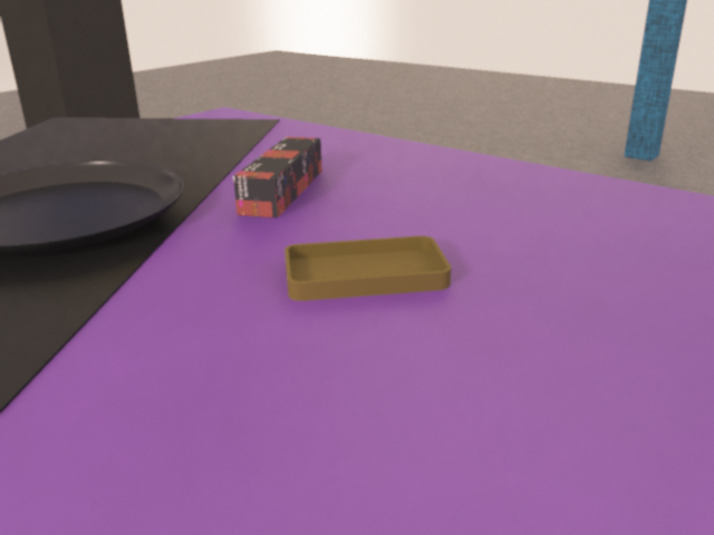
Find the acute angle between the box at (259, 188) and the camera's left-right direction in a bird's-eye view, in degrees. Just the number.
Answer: 77
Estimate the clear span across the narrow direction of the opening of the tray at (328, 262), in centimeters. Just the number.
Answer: 4.5
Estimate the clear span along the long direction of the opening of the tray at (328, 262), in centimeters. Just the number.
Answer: 8.0
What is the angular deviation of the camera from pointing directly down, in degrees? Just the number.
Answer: 65
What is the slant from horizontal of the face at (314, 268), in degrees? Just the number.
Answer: 0
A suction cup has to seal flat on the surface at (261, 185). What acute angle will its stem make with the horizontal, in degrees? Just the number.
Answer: 0
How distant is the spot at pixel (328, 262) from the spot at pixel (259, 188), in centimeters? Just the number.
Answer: 9.2
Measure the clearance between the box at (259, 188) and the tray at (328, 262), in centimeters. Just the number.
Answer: 6.8
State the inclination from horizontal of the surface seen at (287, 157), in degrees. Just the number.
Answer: 1
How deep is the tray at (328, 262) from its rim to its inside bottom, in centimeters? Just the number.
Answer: 0.8
